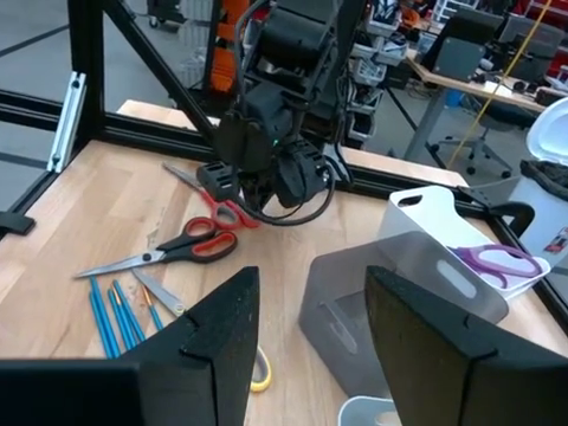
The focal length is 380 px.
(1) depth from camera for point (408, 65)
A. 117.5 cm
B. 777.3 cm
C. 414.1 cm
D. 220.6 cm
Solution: D
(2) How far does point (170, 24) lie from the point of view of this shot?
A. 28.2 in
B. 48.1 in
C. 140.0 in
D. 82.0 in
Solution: C
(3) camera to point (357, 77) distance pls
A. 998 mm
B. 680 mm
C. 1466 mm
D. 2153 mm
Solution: D
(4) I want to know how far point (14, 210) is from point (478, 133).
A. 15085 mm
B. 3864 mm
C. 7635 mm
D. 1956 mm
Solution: B
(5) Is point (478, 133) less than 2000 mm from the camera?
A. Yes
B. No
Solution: B
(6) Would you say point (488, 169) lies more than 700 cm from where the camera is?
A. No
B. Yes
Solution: A
